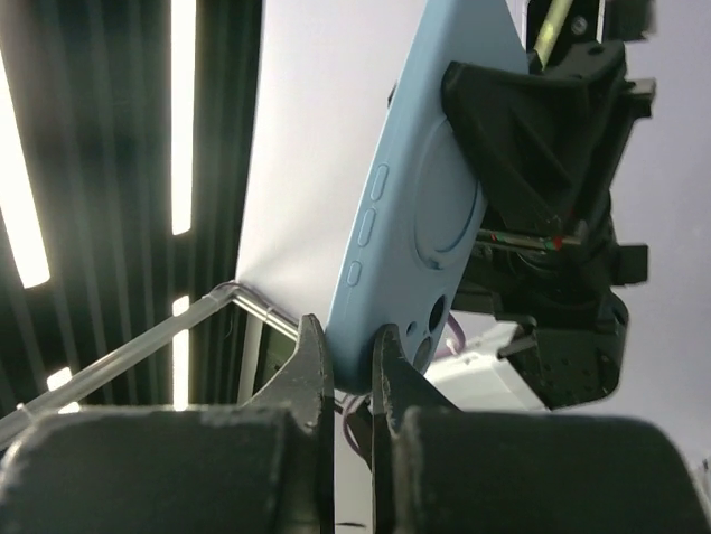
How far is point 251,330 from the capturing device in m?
3.10

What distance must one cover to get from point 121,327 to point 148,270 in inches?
12.68

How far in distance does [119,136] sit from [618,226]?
190.3 cm

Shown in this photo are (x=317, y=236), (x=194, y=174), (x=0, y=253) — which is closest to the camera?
(x=317, y=236)

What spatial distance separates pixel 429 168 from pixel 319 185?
0.69 metres

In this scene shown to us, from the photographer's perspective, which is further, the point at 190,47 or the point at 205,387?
the point at 205,387

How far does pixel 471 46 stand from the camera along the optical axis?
0.15 meters

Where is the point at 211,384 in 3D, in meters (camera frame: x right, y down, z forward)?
(-1.041, 0.847, 3.149)

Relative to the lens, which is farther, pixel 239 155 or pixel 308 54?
pixel 239 155

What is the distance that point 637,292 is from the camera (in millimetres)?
593

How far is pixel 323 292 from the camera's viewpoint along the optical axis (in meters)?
0.93

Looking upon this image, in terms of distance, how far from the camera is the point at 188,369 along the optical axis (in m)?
2.94

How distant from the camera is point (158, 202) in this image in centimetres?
211.8

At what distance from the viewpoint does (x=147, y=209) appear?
2.08 metres

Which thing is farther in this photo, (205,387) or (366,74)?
(205,387)

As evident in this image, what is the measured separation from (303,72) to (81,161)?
4.665ft

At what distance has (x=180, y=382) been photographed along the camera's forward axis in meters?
2.92

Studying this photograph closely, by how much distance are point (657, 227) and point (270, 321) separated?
29.50 inches

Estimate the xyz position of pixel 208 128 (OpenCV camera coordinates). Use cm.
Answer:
(-75.2, -71.1, 225.3)

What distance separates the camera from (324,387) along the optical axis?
0.290ft

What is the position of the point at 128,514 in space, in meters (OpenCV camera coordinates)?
(-0.015, 0.017, 0.029)

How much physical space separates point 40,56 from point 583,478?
198.2 cm

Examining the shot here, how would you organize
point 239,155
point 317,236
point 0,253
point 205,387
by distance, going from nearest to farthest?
point 317,236 → point 0,253 → point 239,155 → point 205,387
